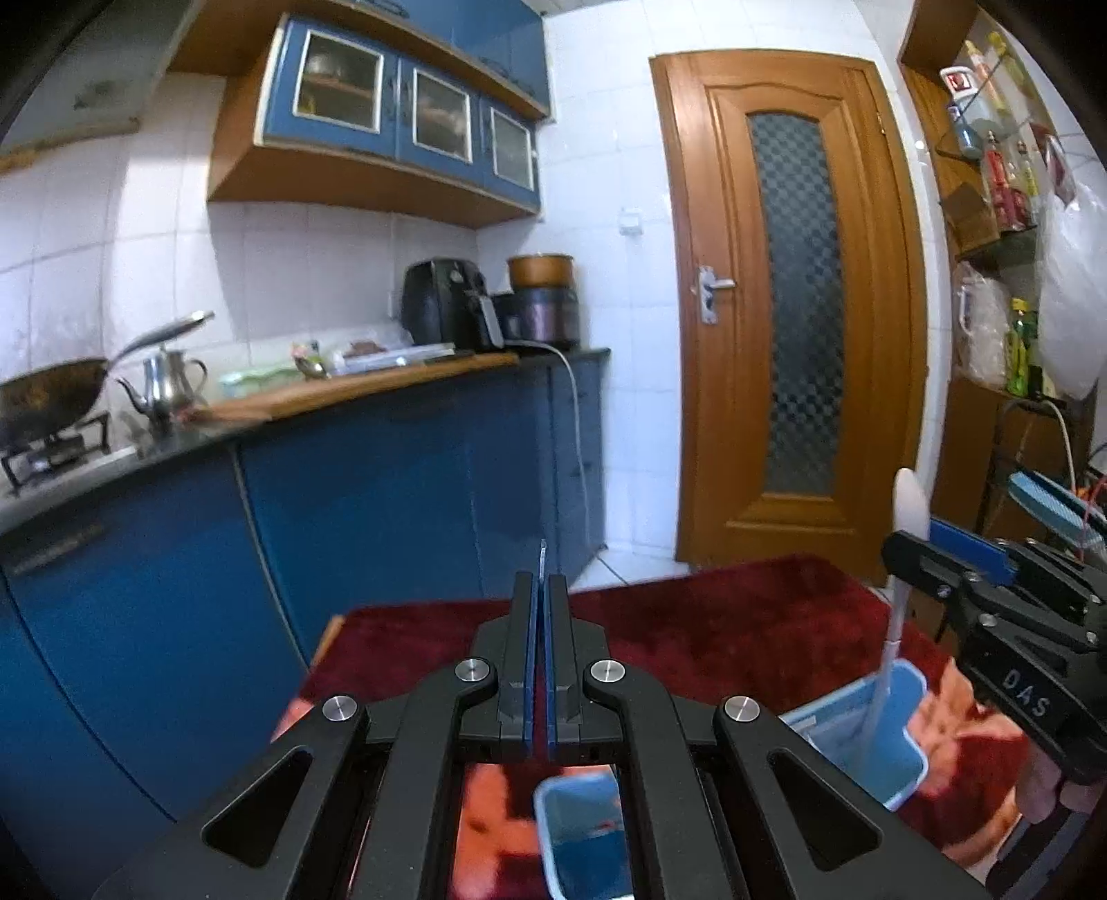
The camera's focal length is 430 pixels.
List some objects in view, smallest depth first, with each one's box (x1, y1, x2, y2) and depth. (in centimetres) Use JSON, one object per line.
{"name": "wooden cutting board", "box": [196, 353, 519, 422], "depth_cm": 46.4}
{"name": "black air fryer", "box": [401, 258, 503, 352], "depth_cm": 101.9}
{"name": "wooden door", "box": [652, 51, 926, 578], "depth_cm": 107.1}
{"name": "brown round pot", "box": [509, 254, 574, 290], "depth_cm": 124.6}

